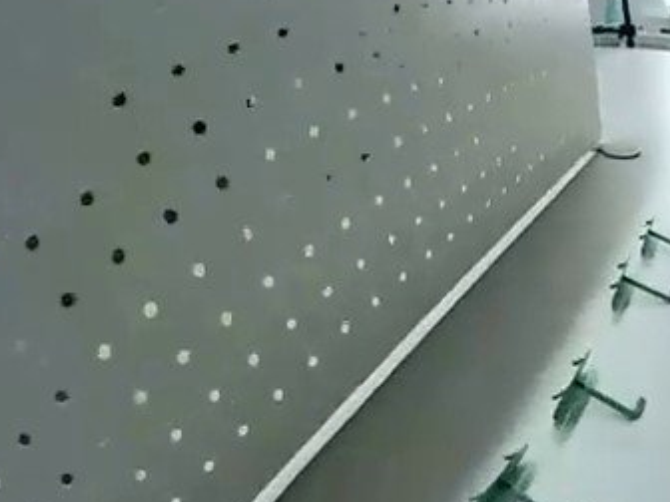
From the viewpoint of this photo, the surface at (529,84) is 31.5cm away.
Of the surface at (493,186) and the big white perforated mounting plate located at (216,184), the camera is closer to the big white perforated mounting plate located at (216,184).
The surface at (649,170) sits deeper in the scene than the surface at (369,417), by 14.3cm.
Of the surface at (581,281) and the surface at (106,226), the one with the larger depth is the surface at (581,281).
In this image, the depth of the surface at (567,16) is roughly 34.6cm.
Taking depth into account, the surface at (581,281) and the big white perforated mounting plate located at (216,184) are 24.2cm apart.
